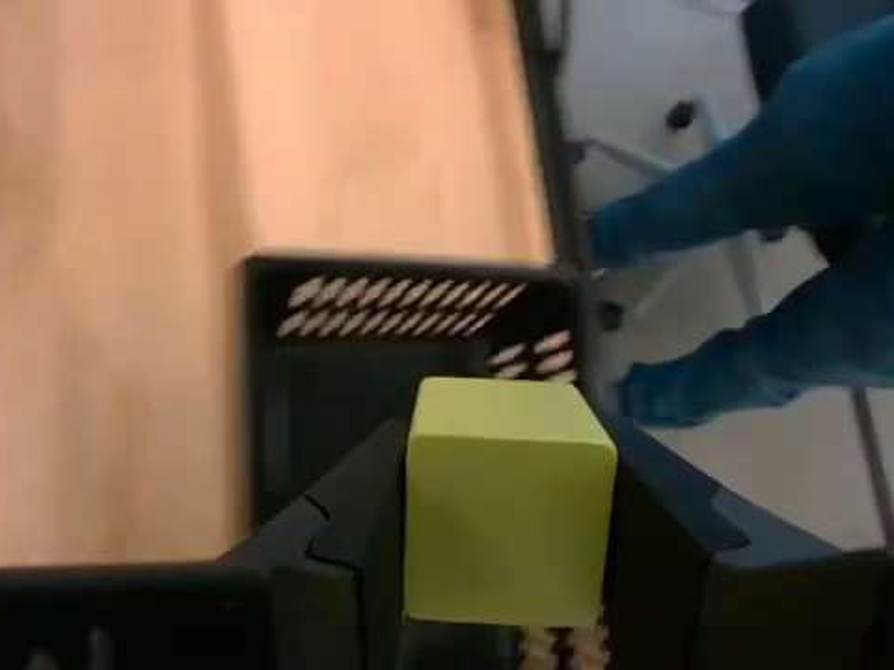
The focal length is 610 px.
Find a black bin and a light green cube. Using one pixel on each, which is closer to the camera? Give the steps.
Black bin: at (388, 345), depth ≈ 22.7 cm
Light green cube: at (509, 488), depth ≈ 8.6 cm
Depths: 8.6 < 22.7
Closer: light green cube
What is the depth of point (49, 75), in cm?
20.3
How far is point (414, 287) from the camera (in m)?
0.189
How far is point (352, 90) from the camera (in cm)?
24.7
